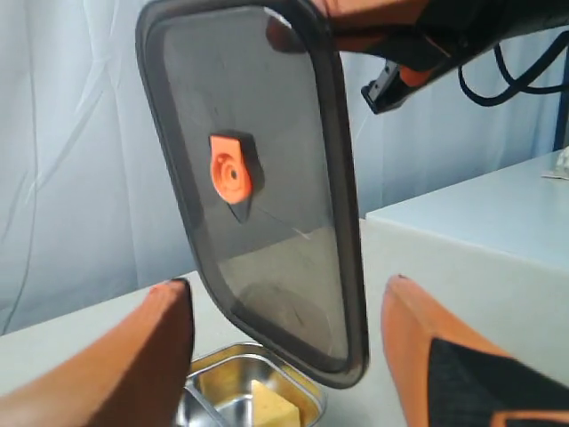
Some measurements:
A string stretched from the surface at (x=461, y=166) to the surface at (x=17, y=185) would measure 135 cm.
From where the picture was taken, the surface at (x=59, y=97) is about 70 cm away.
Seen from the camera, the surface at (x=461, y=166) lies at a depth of 154 cm.
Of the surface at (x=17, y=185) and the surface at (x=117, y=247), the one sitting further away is the surface at (x=117, y=247).
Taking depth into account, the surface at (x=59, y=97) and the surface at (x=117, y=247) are 28 cm apart.
